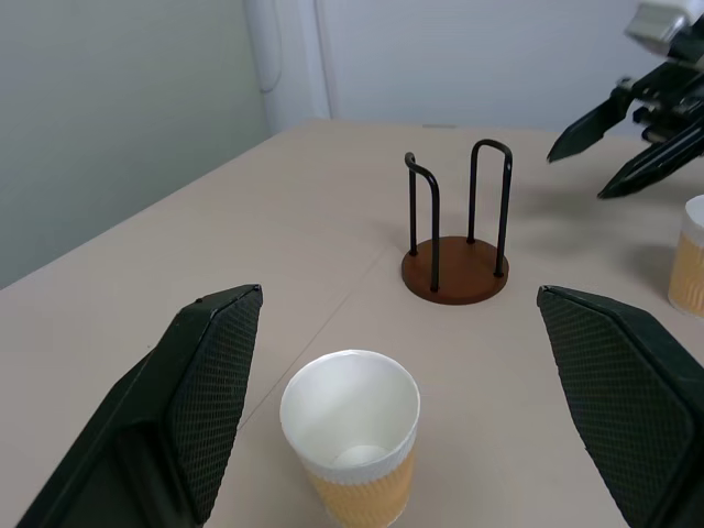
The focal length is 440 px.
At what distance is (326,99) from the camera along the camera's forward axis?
1019 mm

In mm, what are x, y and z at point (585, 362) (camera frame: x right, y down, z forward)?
(45, 19, 83)

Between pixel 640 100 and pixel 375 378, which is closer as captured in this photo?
pixel 375 378

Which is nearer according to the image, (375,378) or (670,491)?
(670,491)

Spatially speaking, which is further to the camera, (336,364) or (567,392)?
(336,364)

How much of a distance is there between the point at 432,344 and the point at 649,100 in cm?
25.8

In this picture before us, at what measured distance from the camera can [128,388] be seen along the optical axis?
6.2 cm

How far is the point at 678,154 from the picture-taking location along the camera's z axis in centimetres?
31.2

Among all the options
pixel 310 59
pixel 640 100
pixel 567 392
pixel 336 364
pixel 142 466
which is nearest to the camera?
pixel 142 466

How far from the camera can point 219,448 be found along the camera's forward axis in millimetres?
75

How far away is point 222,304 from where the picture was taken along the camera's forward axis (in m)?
0.08

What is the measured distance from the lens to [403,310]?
39.4 cm

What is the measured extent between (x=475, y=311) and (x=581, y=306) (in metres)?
0.30

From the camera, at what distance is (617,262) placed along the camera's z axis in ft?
1.30

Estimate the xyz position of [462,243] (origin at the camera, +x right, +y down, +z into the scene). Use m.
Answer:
(0.115, -0.023, 0.456)

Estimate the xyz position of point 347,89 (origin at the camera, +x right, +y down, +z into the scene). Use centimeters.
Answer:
(-1.3, -40.1, 98.3)

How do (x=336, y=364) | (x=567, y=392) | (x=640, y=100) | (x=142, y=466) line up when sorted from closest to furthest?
(x=142, y=466) < (x=567, y=392) < (x=336, y=364) < (x=640, y=100)

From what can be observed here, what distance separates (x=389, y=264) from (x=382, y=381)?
0.22m

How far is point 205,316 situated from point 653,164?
35.8cm

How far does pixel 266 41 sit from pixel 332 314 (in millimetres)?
857

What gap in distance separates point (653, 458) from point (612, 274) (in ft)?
1.22

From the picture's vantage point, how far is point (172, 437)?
60mm

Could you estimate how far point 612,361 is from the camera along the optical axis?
0.07 meters
